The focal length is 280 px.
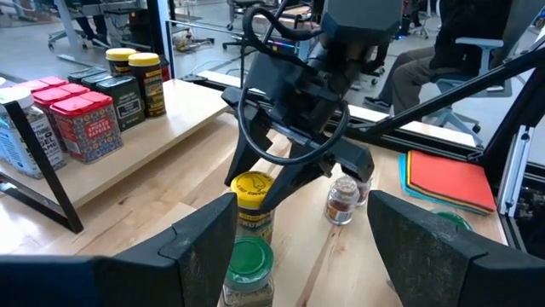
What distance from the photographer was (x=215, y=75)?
808 mm

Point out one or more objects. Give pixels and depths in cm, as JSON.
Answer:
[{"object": "green-lidded jar", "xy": [247, 269], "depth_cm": 20.8}]

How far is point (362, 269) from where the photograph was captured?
339mm

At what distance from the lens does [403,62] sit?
2258 millimetres

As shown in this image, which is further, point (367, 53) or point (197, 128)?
point (197, 128)

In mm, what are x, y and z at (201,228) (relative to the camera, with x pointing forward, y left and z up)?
(73, 19, -19)

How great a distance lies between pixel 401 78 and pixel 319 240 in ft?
6.973

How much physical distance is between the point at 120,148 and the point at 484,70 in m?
2.300

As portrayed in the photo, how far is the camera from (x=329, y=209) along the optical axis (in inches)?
15.49

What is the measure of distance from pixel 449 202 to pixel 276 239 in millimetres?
295

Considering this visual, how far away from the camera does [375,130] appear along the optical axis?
1.876 feet

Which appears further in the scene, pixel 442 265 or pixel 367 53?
pixel 367 53

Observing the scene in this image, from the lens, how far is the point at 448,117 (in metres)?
2.560

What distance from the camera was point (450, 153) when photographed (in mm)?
546

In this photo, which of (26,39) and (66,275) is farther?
(26,39)

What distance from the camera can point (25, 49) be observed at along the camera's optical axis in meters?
3.407

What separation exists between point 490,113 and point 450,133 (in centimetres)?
272.9

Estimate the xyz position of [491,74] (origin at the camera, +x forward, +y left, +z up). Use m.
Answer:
(0.455, -0.363, 0.135)
